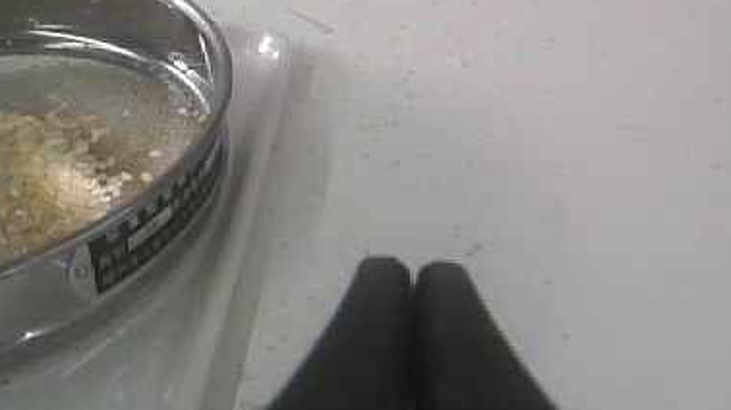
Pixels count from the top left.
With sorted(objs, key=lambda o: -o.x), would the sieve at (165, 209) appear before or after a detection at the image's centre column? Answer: After
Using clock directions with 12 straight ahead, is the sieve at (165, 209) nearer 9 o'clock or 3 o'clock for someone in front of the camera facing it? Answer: 3 o'clock
